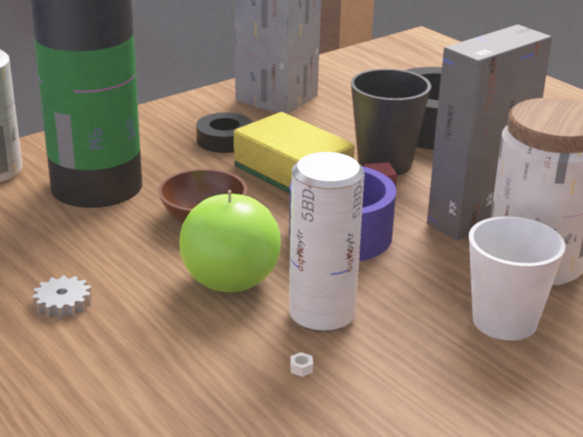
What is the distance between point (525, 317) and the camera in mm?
796

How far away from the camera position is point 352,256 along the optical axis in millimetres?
785

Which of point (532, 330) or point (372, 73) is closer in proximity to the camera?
point (532, 330)

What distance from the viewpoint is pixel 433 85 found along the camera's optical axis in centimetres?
116.2

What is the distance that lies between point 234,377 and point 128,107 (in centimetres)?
30.6

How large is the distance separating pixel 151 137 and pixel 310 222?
0.39 meters

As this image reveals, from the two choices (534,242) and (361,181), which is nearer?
(361,181)

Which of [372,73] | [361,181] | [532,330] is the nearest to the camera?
[361,181]

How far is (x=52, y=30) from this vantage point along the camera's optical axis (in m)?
0.89

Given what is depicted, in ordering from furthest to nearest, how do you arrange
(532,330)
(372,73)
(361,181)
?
(372,73) → (532,330) → (361,181)

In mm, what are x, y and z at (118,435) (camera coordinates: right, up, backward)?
(-117, -147, -708)

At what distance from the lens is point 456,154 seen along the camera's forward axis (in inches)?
35.55

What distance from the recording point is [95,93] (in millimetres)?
921

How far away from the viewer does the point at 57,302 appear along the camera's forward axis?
0.82m

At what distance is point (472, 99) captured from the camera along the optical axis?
0.87 metres

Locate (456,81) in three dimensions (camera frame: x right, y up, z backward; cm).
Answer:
(13.9, 11.5, -87.6)

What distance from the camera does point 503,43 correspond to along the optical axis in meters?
0.89

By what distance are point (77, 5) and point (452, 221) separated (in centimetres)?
37.6

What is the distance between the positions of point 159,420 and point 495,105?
393 millimetres

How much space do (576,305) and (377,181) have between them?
20.7 centimetres

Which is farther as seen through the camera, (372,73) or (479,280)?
(372,73)

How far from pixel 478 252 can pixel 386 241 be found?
0.15 meters

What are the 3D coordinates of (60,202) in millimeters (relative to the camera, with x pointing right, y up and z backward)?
(-218, 15, -984)
